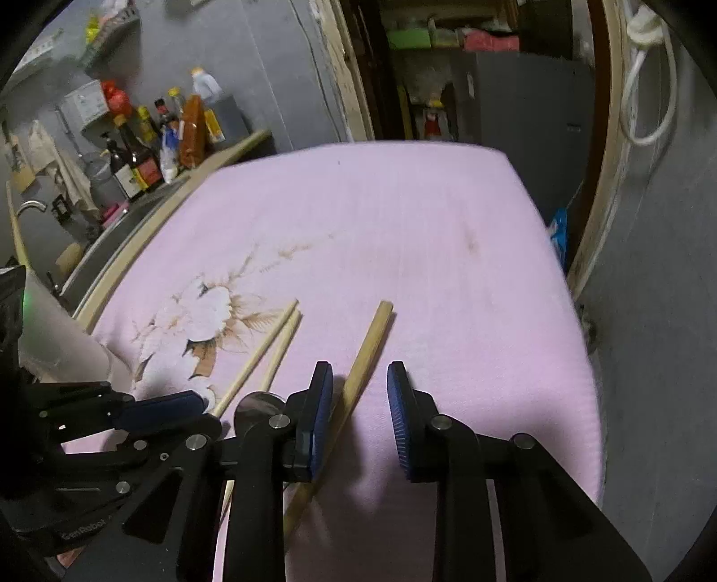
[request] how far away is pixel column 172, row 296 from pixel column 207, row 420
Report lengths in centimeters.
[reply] I get 15.1 cm.
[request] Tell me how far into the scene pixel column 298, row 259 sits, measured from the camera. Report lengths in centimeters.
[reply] It's 20.5 cm away.
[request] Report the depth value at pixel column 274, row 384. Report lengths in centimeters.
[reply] 14.2 cm.
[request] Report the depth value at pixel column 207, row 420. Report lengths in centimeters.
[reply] It's 11.9 cm away.
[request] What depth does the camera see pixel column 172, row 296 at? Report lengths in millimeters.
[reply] Approximately 217 mm.
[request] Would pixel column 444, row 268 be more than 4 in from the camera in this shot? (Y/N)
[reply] Y.
